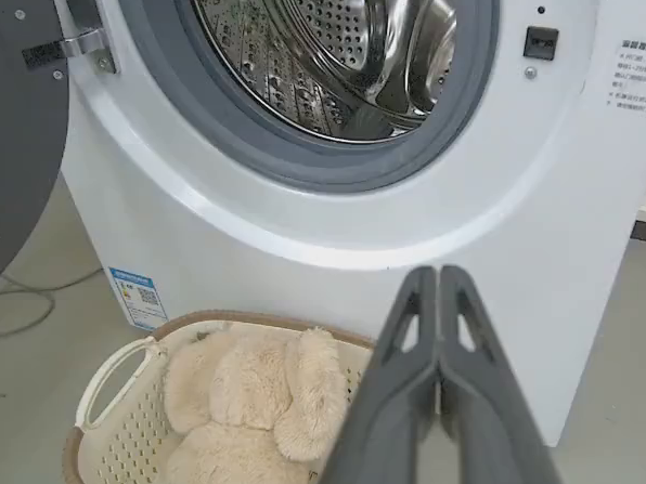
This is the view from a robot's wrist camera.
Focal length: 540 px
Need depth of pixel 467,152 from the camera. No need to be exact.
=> 0.44m.
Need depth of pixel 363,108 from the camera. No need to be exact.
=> 0.87m.
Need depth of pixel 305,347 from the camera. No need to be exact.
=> 0.54m.
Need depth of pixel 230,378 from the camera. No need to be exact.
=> 0.56m.
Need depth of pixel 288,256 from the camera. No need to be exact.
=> 0.58m.
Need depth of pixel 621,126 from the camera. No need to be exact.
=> 0.35m.
